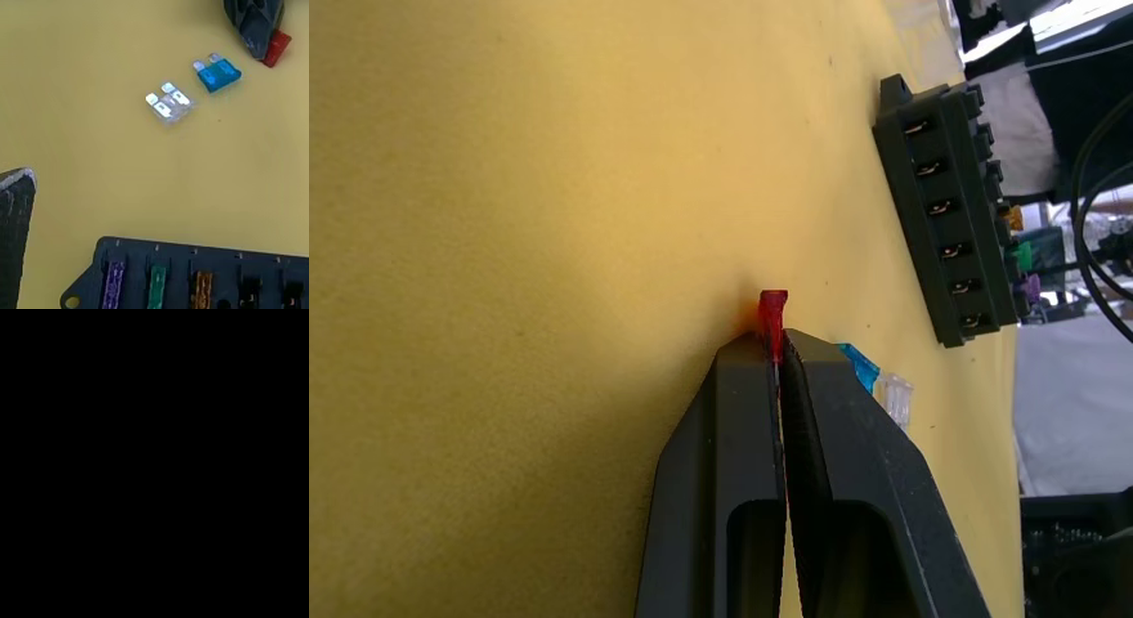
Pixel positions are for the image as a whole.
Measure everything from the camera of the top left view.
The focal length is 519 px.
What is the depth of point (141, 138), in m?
0.23
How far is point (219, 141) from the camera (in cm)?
23.4
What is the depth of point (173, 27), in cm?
26.3
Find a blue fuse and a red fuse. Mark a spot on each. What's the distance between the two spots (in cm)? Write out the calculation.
Blue fuse: pixel (215, 72), depth ~ 24.7 cm
Red fuse: pixel (275, 48), depth ~ 25.7 cm
Difference across the image ~ 3.3 cm
Depth difference = 25.7 - 24.7 = 1.0 cm
Total distance = sqrt(difference across the image**2 + depth difference**2) = sqrt(3.3**2 + 1.0**2) = 3.4 cm
